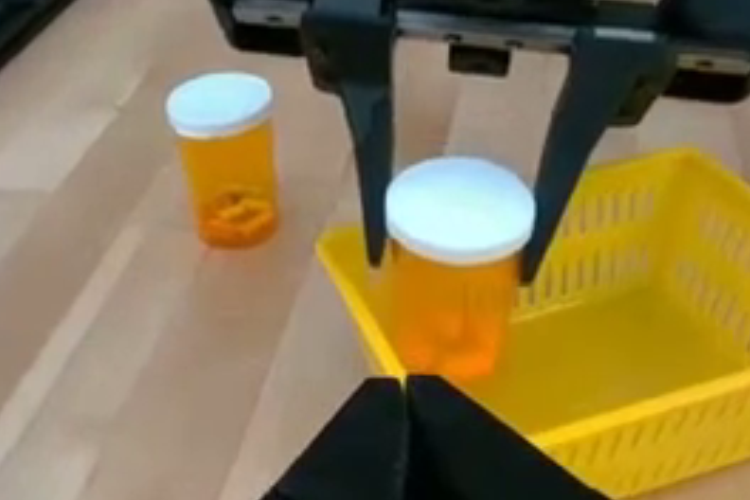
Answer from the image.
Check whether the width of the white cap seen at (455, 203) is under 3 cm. no
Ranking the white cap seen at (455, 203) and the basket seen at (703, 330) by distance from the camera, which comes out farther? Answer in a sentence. The basket sits farther back.
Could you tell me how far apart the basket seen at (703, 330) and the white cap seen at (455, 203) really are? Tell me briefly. 12.6 cm or so.
